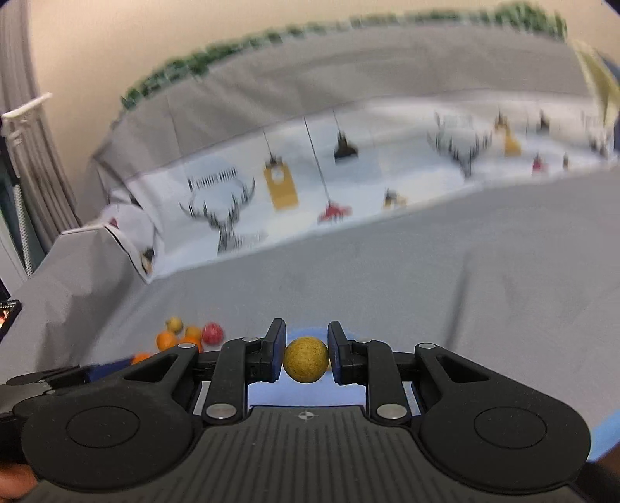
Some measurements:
which is nearer, point [249, 324] or point [209, 111]
Tell me briefly. -> Point [249, 324] is closer.
which is nearer, point [423, 318] or point [323, 238]
Tell me briefly. -> Point [423, 318] is closer.
which is nearer, point [495, 207] or point [377, 98]
Tell me briefly. -> Point [495, 207] is closer.
is point [216, 283] closer than 44in to the camera
Reply YES or NO. -> YES
